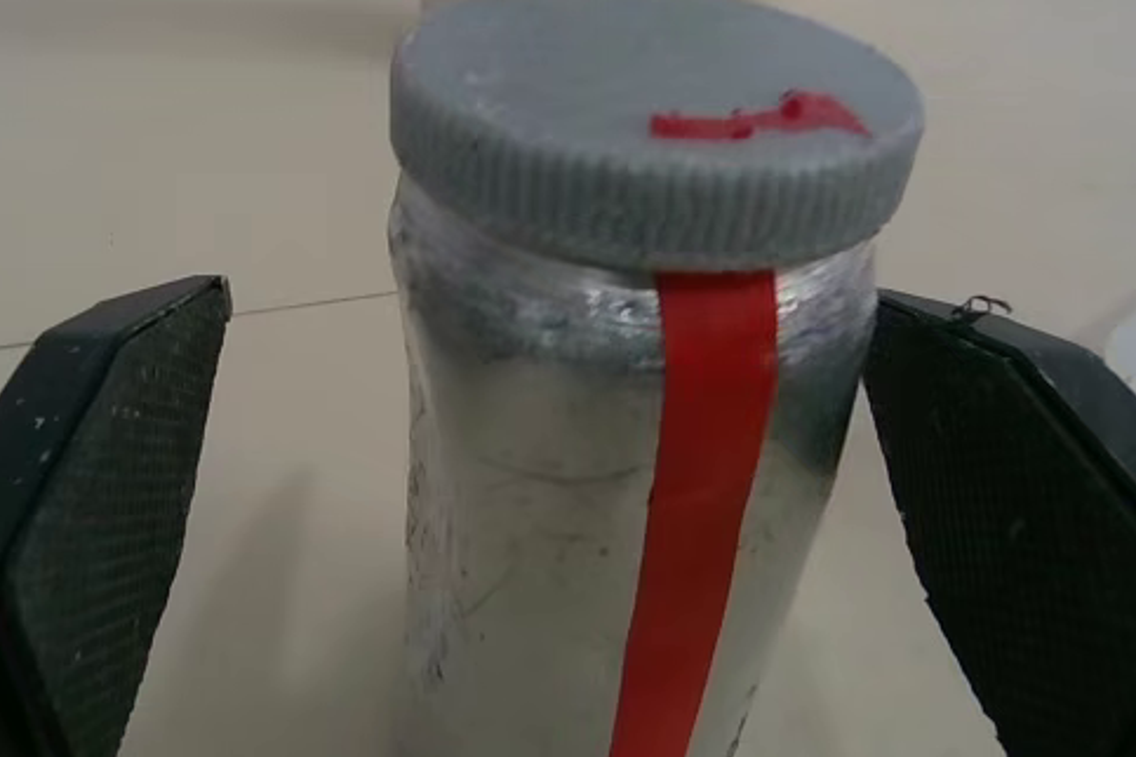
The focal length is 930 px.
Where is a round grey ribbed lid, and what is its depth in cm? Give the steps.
Pixel: (563, 111)
Edges: (391, 115), (917, 139)
Size in the image = √((917 − 391)² + (139 − 115)²) = 527 px
Real size ≈ 4.3 cm
Distance from the camera = focal length × real size / size in the image = 930 × 4.3 / 527 = 7.6 cm
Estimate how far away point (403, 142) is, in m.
0.079
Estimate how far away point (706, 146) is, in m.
0.068
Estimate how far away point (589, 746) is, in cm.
9.6
